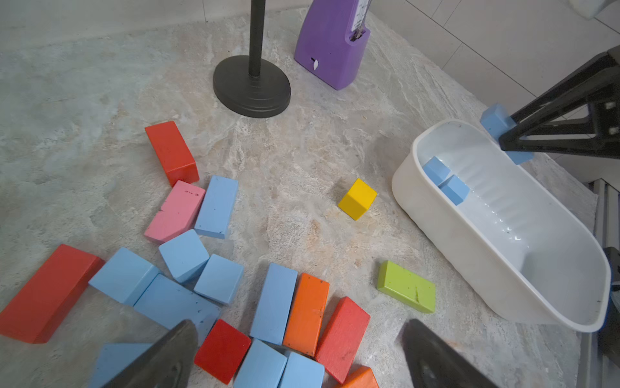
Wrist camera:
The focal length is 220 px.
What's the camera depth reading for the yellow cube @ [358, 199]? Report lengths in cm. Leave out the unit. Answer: 24.2
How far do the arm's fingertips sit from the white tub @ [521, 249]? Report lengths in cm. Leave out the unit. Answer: 38.2
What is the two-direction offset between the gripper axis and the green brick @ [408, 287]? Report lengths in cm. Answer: 11.0 to the right, 8.6 down
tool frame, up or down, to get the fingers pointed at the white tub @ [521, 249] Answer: down
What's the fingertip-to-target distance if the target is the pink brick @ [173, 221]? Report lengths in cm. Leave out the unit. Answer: 15.8
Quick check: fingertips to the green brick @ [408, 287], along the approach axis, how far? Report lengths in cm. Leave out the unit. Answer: 10.1
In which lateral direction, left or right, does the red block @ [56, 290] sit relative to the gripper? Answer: left
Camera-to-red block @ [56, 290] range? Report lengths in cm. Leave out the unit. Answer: 15.5
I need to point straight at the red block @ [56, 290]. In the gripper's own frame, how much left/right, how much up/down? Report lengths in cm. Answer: 17.5 to the left, 3.4 down
